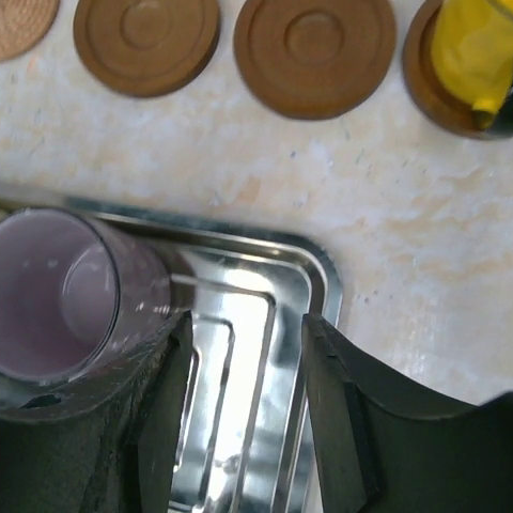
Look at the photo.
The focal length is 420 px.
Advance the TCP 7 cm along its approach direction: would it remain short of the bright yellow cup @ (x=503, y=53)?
yep
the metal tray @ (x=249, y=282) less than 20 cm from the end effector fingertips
yep
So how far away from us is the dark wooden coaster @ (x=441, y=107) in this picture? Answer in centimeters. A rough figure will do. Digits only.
26
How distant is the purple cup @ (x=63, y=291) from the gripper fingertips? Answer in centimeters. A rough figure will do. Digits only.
19
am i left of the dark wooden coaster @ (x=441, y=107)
yep
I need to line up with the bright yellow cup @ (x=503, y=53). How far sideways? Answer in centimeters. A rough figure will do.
right: 12
